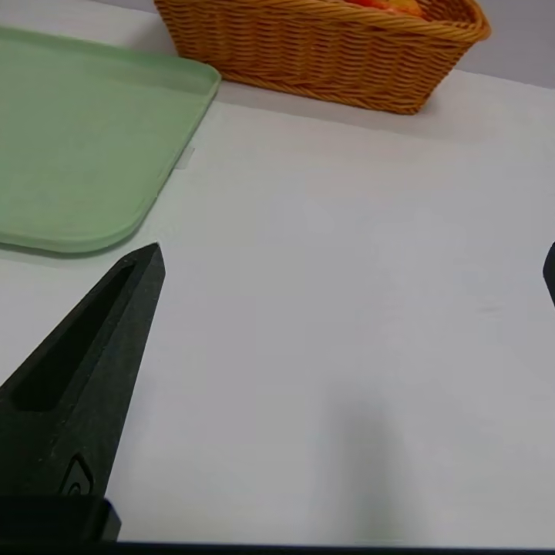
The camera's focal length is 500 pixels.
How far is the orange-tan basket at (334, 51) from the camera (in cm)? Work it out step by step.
Actual span ≈ 23.3 cm
Edges: (186, 57), (460, 57)
Span in the image = 460 - 186 = 274 px
Depth = focal length * actual span / span in the image = 500 * 23.3 / 274 = 42.5 cm
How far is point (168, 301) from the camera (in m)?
0.246
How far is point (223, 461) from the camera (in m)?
0.190
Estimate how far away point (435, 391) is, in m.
0.229
